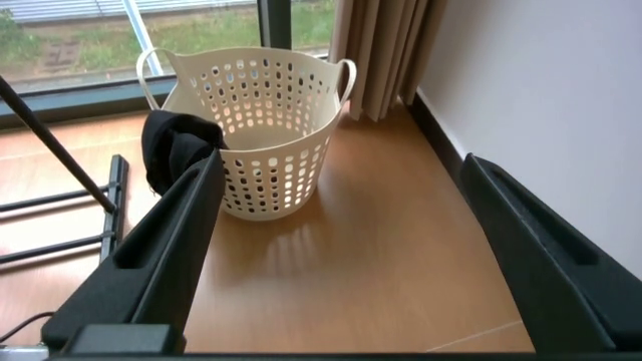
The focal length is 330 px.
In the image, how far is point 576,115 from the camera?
605mm

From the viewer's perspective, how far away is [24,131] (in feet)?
3.22

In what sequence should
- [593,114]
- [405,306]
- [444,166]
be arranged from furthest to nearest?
[444,166], [405,306], [593,114]

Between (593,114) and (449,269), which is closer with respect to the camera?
(593,114)

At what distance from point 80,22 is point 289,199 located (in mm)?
772

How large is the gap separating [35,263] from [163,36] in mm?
709

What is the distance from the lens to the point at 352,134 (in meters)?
1.09

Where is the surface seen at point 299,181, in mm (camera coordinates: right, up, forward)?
(-48, -2, 737)

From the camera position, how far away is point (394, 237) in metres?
0.86

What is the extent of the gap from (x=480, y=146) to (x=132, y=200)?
933 mm

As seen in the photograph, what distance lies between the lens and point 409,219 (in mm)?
898

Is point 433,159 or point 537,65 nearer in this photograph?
point 537,65

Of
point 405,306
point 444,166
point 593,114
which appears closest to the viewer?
point 593,114

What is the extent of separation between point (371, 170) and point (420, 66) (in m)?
0.37

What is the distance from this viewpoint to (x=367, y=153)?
1.04 m

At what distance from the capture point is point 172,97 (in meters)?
0.74

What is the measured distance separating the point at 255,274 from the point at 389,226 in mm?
372

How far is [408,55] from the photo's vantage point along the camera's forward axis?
3.200 ft

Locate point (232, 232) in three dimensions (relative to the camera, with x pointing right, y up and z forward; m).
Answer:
(-0.226, -0.133, 0.832)

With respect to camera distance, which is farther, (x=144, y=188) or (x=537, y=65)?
(x=144, y=188)

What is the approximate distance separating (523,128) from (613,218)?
244mm

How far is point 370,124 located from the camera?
1123mm

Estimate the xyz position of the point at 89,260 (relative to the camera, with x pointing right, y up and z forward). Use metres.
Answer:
(-0.548, -0.191, 0.761)
